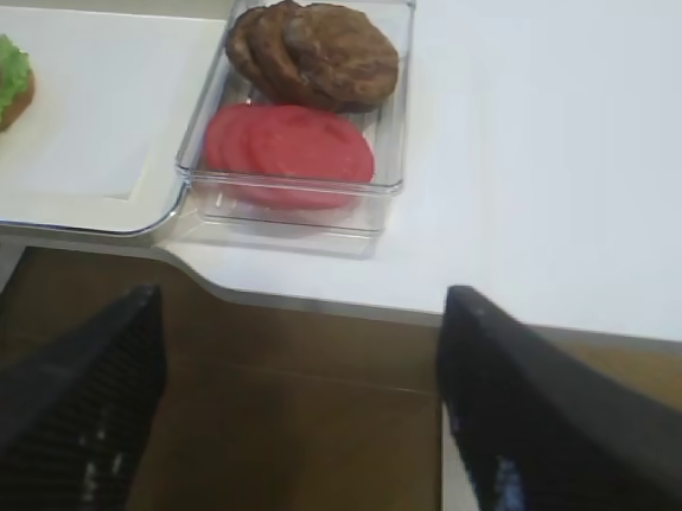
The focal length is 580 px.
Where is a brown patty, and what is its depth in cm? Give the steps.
Position in the image: (343, 55)
Edge pixels: (299, 9), (384, 98)
Size in pixels = √((384 - 299)² + (98 - 9)²) = 123 px
Actual size ≈ 8.3 cm
Depth = focal length × actual size / size in pixels = 580 × 8.3 / 123 = 39.1 cm
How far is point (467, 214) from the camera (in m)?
0.373
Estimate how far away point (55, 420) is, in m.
0.071
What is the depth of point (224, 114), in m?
0.386
